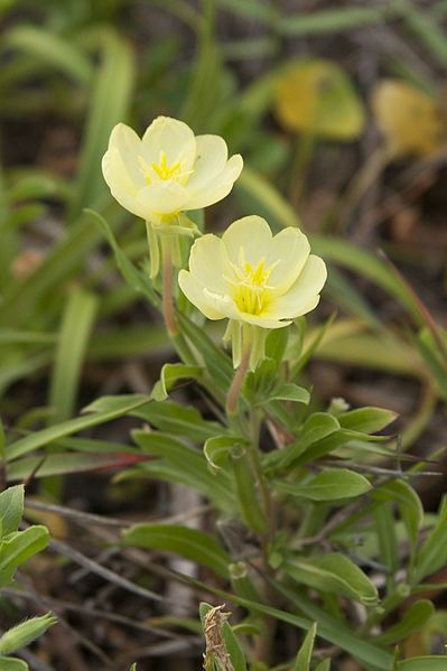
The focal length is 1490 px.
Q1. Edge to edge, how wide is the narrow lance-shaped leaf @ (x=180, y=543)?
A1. Roughly 0.8 cm

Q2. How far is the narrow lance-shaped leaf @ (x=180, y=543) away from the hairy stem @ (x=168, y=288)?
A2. Roughly 8.1 cm

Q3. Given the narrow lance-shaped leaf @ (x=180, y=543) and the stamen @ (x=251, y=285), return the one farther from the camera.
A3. The narrow lance-shaped leaf

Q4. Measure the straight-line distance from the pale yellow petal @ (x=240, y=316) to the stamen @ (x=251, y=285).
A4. Roughly 1.6 cm

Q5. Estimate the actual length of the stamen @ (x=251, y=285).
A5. Roughly 1.6 cm

